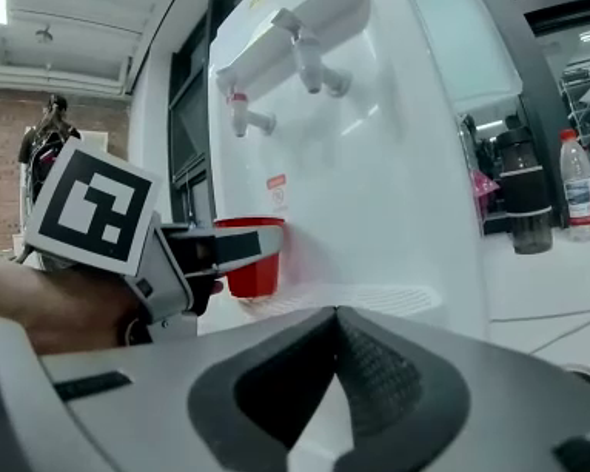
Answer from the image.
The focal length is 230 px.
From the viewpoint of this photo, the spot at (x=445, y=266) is 13.0 centimetres away.
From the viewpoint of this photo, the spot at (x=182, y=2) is 146.9 centimetres away.
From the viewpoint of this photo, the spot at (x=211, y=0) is 142.1 centimetres away.
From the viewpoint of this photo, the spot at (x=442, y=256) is 13.1 centimetres away.
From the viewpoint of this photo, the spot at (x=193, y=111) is 192.3 centimetres away.
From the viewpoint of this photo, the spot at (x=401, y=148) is 16.0 centimetres away.
